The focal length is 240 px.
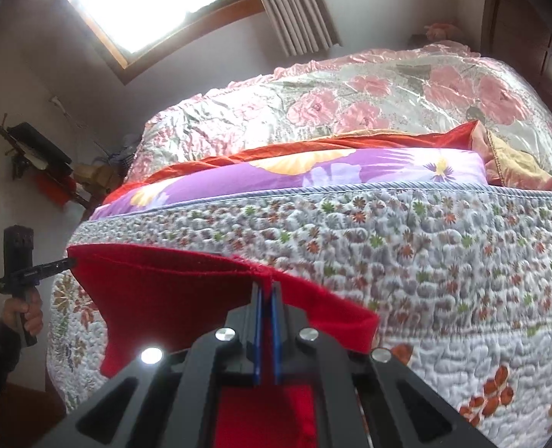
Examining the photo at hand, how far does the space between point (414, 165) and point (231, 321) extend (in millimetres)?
245

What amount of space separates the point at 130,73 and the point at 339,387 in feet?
7.81

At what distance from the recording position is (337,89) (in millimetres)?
779

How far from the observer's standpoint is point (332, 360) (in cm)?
7.2

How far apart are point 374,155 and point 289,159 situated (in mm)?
118

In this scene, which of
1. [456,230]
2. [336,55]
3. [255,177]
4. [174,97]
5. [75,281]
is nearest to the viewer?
[456,230]

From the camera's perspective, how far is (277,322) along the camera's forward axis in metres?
0.10

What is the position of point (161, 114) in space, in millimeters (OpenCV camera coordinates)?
(-731, -722, 1266)

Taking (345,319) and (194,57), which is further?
(194,57)

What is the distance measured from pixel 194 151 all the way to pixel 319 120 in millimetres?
547

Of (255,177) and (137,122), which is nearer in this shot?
(255,177)

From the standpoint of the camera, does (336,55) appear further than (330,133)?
Yes

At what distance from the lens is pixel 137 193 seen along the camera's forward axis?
510 millimetres

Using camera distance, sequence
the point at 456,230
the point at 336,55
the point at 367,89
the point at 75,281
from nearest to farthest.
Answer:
the point at 456,230
the point at 75,281
the point at 367,89
the point at 336,55

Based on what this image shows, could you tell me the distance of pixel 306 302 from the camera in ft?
0.76

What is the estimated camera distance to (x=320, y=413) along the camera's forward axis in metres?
0.05

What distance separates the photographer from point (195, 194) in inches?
14.38

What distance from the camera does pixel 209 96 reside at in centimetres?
114.5

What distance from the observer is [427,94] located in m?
0.57

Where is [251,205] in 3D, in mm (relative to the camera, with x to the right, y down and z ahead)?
(-31, -24, 299)

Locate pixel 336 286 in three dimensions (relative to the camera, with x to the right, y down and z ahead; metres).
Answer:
(0.064, 0.065, 0.235)

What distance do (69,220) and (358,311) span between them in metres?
2.76

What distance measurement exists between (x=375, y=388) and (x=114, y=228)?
1.982ft
